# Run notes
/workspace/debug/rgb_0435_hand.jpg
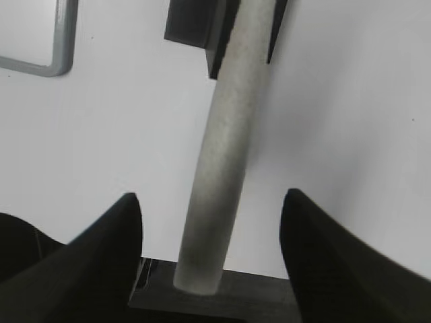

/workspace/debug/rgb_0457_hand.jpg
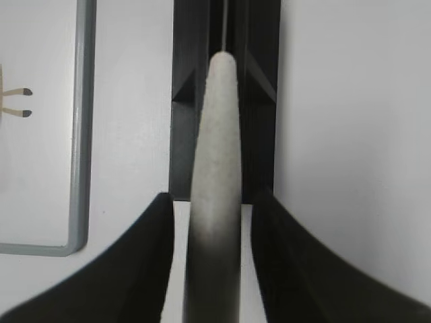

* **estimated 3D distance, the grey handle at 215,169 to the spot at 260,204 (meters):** 0.02
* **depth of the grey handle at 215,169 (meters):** 0.11
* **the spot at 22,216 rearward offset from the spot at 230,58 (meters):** 0.13
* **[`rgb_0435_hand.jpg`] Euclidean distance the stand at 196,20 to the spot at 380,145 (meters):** 0.18
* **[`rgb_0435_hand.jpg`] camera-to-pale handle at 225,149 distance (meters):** 0.11
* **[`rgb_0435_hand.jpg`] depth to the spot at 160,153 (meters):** 0.27
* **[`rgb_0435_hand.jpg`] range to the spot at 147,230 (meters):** 0.30
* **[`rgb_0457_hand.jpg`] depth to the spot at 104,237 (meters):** 0.25
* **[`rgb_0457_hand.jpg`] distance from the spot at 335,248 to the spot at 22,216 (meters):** 0.23
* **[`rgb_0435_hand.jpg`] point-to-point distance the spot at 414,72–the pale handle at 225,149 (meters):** 0.21
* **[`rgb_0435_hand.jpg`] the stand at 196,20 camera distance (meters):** 0.23
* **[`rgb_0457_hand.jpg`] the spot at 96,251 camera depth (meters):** 0.25
